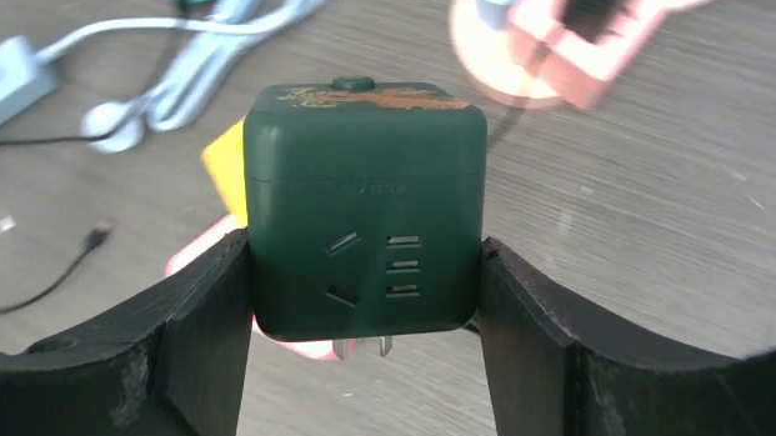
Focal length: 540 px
1. Would the claim 'the dark green cube plug @ (361, 149) sits to the left of the white power strip @ (5, 81) from the camera's view' be a mistake?
yes
2. A tight bounding box around the white power strip @ (5, 81) must grow to also include the dark green cube plug @ (361, 149). Which side edge has to be pushed outward, the left or right one?
right
3. If the gripper ignored the item closer to the image's bottom edge, which of the dark green cube plug @ (361, 149) or the white power strip @ (5, 81) would it pick?
the white power strip
4. Under the convention that brightness falls off with distance from the lens in a depth image, which object shows up more brightly, the white power strip @ (5, 81) or the dark green cube plug @ (361, 149)?
the dark green cube plug
